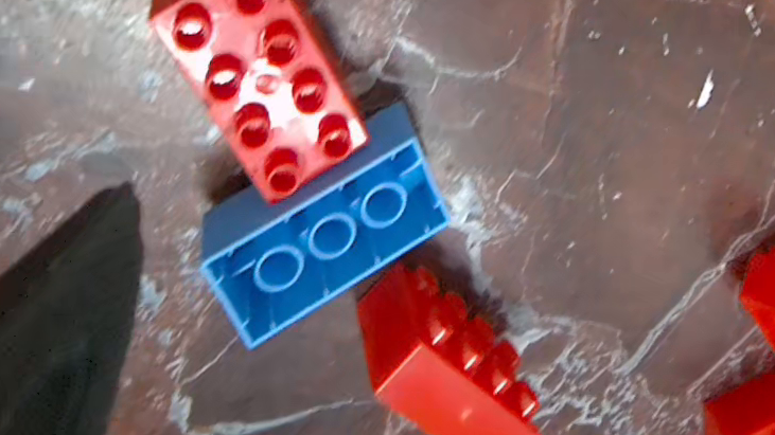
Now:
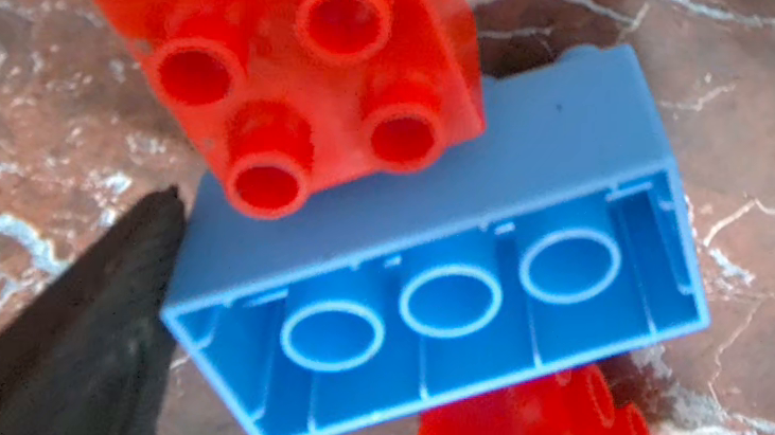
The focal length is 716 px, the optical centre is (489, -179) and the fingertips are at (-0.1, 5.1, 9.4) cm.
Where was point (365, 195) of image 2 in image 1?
[311, 182]
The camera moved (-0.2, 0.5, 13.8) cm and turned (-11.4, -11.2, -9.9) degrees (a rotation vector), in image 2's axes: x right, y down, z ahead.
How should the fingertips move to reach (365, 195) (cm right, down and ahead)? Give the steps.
Same point in image 1: (311, 182)
Lens distortion: small, but non-square pixels can throw off triangulation
Depth: about 8.4 cm
Right of the camera: about -1.5 cm
Down from the camera: about 4.1 cm
Offset = (right, down, depth) - fingertips = (-1.5, 4.1, 8.4) - (-0.1, 5.1, 9.4) = (-1.4, -1.0, -1.0) cm
Between the fingers? maybe
